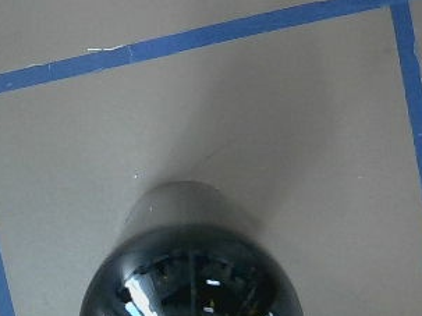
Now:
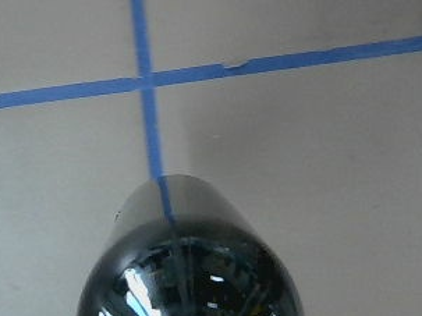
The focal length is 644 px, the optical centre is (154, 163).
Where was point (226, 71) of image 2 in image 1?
out of view
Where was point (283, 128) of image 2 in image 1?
out of view
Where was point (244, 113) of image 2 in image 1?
out of view
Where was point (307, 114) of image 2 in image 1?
out of view
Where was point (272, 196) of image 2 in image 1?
out of view
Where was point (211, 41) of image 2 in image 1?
out of view
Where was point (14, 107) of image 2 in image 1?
[224, 43]
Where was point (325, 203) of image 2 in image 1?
out of view
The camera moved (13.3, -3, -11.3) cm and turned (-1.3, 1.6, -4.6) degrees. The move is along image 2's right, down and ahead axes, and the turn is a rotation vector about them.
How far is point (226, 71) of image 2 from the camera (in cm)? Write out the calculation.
Same point in image 1: out of view, so can't triangulate
Estimated depth ≈ 45.5 cm
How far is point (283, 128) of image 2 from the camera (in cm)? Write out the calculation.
Same point in image 1: out of view, so can't triangulate
Estimated depth ≈ 46.0 cm
